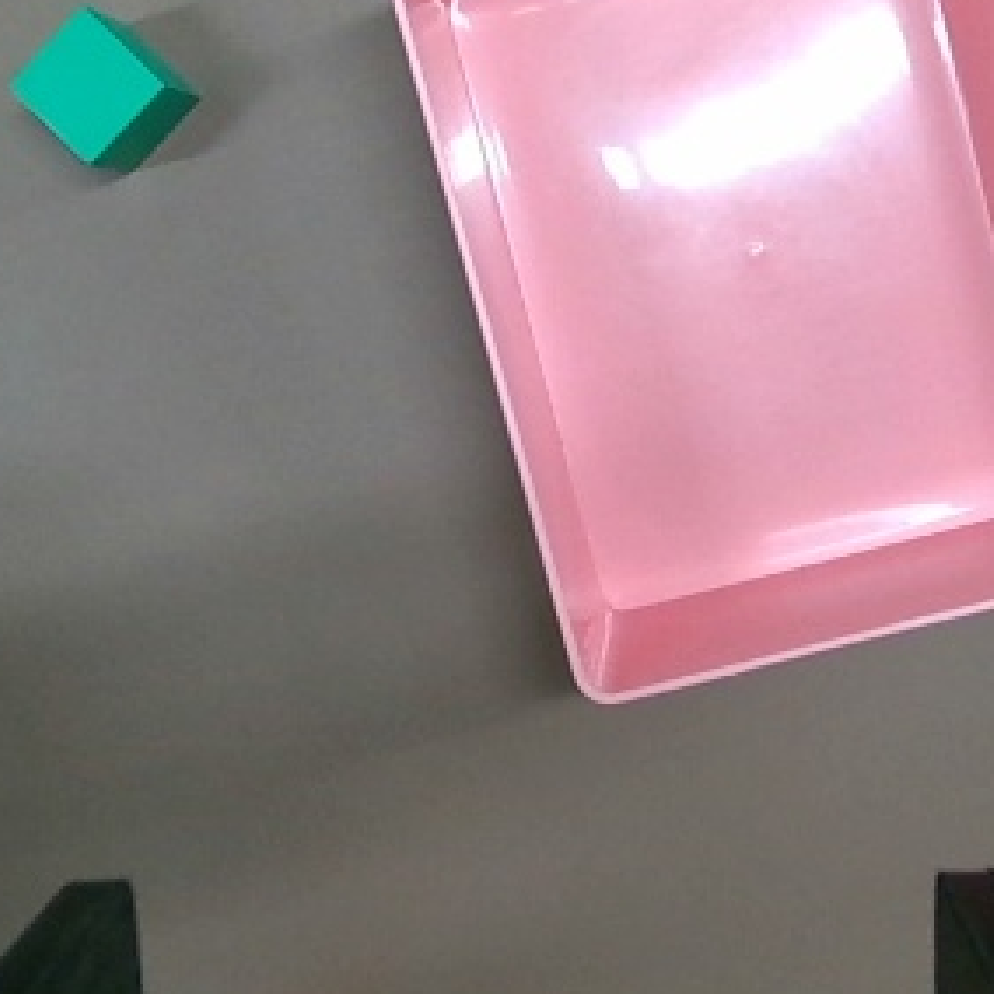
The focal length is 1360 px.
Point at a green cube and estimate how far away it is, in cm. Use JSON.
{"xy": [103, 89], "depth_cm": 57.7}
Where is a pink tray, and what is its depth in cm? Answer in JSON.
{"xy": [740, 96], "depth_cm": 62.3}
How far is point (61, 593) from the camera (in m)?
0.66
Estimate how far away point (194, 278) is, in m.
0.64
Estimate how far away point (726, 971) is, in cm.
67.4
